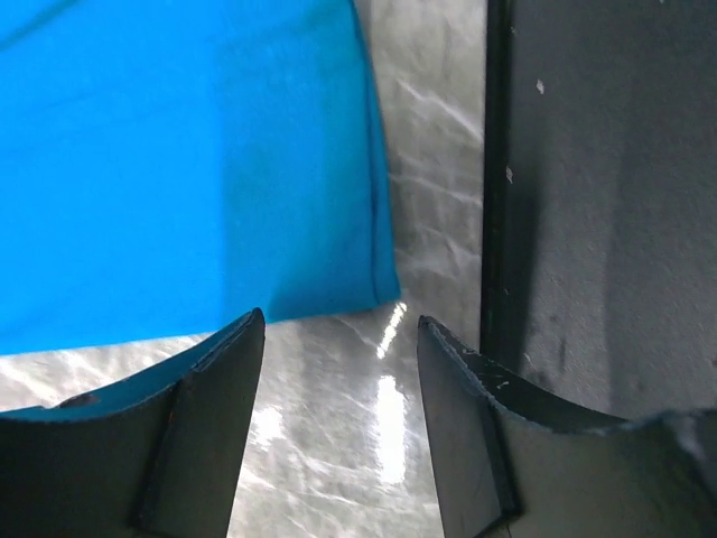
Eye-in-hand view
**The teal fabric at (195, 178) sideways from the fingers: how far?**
Probably 5.8cm left.

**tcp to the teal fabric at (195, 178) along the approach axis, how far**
The teal fabric at (195, 178) is 5.5cm ahead.

